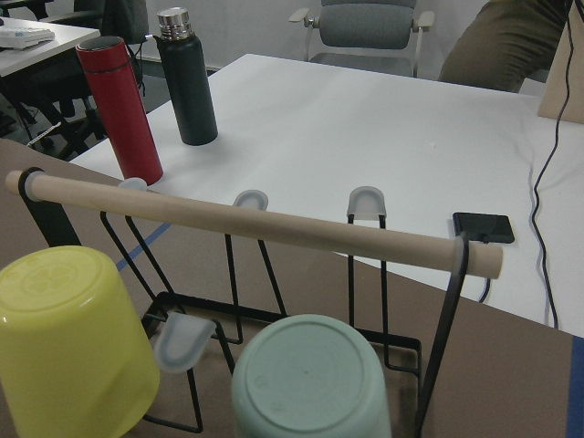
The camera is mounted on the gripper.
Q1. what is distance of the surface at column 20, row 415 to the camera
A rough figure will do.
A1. 8 in

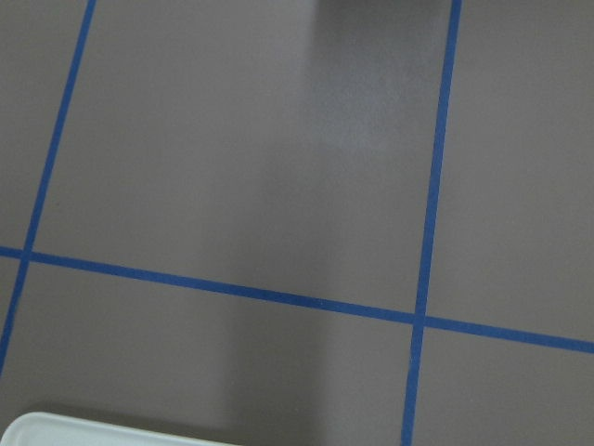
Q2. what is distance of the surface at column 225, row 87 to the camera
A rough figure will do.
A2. 18 in

